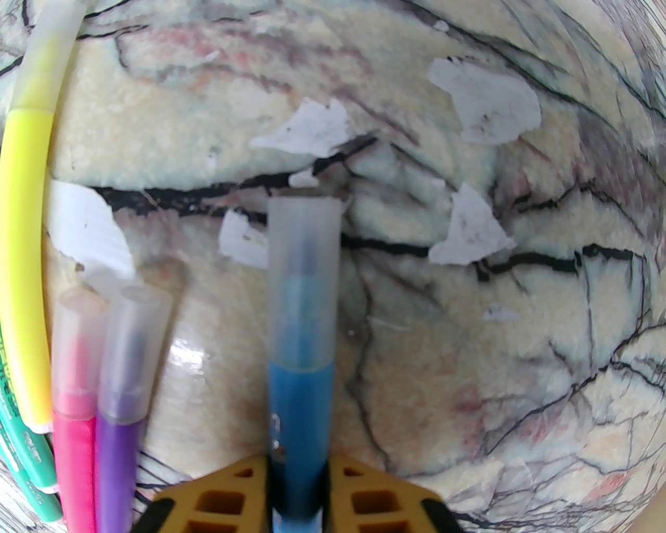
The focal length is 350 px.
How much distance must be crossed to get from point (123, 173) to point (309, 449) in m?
0.081

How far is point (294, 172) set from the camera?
0.077m

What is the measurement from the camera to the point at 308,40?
7.0cm

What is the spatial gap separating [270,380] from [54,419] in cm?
7.1

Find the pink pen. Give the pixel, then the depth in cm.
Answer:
[72, 458], 8.0 cm

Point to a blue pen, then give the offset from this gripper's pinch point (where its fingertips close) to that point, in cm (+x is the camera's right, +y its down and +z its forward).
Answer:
[301,411], offset (-0.2, -1.7, -1.6)

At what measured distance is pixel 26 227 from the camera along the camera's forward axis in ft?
0.230

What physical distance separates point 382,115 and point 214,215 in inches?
1.79

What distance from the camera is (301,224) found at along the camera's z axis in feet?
0.229

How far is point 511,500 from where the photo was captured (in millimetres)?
101

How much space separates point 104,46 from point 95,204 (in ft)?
0.151

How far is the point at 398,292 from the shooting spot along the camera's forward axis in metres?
0.082

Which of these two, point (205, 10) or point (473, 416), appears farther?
point (473, 416)

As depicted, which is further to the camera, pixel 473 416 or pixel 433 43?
pixel 473 416

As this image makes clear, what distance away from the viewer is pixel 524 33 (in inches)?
2.66

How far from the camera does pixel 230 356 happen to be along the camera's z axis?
0.085 m

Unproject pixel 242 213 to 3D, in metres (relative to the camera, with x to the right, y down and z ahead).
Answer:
(-0.013, -0.013, 0.079)

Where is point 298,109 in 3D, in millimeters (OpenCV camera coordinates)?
(0, -37, 74)
